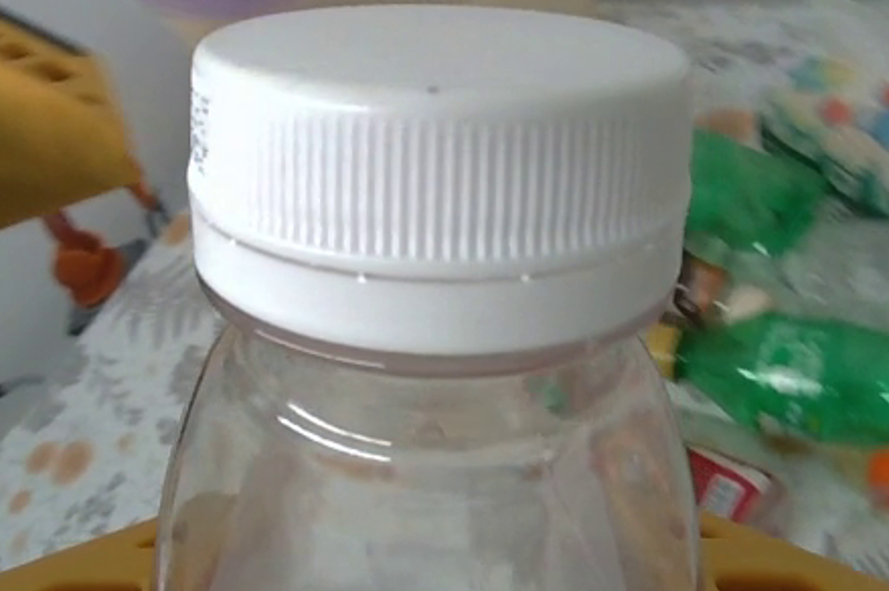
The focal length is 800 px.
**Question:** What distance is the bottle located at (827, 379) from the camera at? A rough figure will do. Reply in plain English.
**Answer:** That's 37 centimeters.

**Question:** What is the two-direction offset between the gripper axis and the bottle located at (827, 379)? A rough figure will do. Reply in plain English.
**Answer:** It's 19 centimeters to the right and 15 centimeters down.

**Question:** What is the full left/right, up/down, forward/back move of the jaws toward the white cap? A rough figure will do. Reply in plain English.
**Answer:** 0 centimeters to the right, 5 centimeters up and 2 centimeters back.

